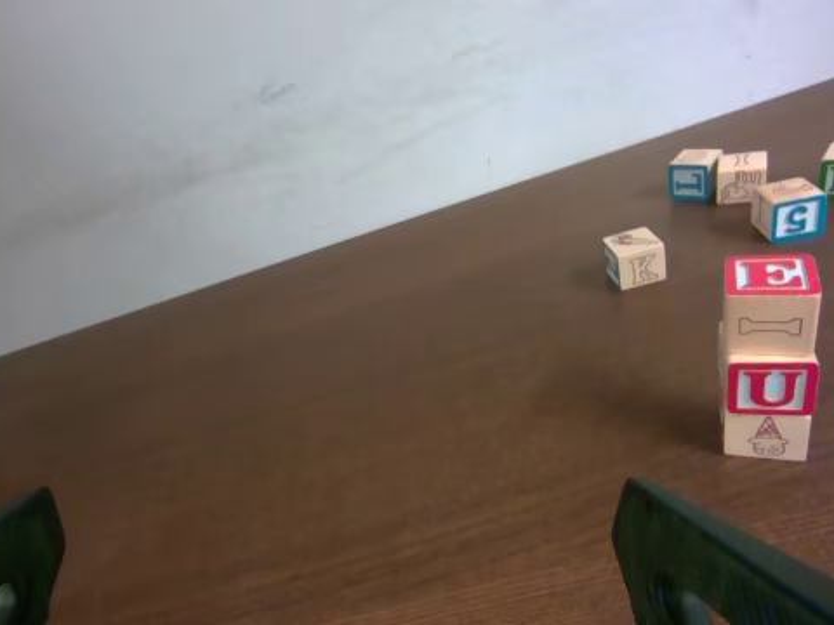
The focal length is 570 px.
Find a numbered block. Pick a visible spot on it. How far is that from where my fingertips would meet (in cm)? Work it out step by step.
Where the fingertips would meet: pixel (335, 514), depth: about 9.5 cm
Numbered block: pixel (789, 200), depth: about 36.5 cm
Ahead = object depth - fingertip depth = 36.5 - 9.5 = 27.0 cm
Right of the fingertips: about 29.4 cm
Down from the fingertips: about -10.9 cm
Straight-line distance = sqrt(ahead^2 + right^2 + down^2) = sqrt(27.0^2 + 29.4^2 + (-10.9)^2) = 41.4 cm
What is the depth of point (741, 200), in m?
0.431
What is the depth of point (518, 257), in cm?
47.7
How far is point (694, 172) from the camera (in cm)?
44.9
